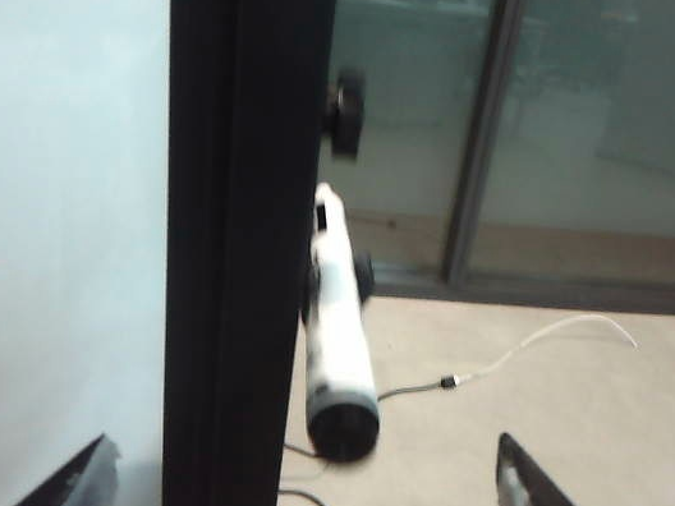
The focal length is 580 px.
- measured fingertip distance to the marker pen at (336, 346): 1.5 inches
